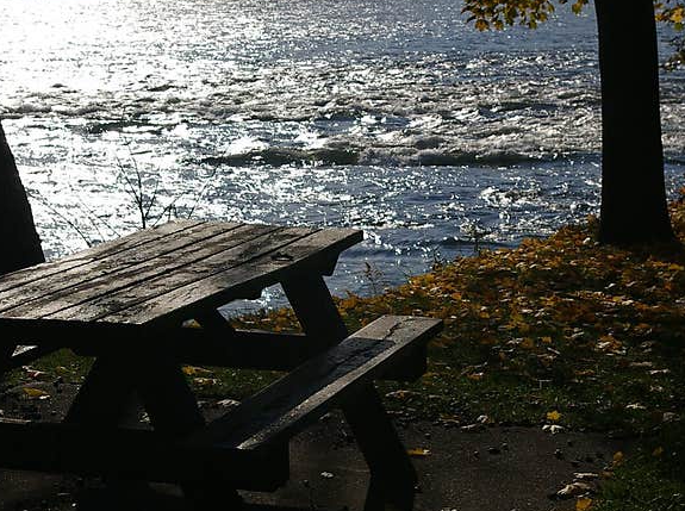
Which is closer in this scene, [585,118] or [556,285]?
[556,285]

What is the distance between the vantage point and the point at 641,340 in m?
7.58

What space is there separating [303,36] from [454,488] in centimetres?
5529

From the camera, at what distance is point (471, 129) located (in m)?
24.8

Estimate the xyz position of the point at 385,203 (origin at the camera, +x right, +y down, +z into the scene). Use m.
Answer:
(0.56, -0.68, 16.67)

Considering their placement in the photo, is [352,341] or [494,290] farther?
[494,290]

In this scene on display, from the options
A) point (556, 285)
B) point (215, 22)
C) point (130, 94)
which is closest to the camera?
point (556, 285)

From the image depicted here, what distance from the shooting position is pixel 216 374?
7.12 metres

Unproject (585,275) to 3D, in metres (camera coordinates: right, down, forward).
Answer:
(1.80, 0.15, 9.58)

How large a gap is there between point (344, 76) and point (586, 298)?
29.4m

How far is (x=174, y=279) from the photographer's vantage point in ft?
15.0

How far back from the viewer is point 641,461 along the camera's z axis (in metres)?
5.50

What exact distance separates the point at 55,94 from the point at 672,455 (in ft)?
100

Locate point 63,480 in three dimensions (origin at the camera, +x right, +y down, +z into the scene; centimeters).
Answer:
(-117, 94, 532)

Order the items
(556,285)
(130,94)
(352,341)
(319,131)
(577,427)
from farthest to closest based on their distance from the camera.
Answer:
(130,94) → (319,131) → (556,285) → (577,427) → (352,341)

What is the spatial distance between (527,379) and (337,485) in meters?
1.86

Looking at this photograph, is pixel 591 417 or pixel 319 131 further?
pixel 319 131

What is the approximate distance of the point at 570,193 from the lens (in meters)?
17.3

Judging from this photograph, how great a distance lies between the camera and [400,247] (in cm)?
1361

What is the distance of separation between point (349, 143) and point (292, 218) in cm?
725

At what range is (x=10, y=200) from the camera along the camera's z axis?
718cm

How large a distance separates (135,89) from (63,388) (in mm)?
29724

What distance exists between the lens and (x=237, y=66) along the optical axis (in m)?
44.1
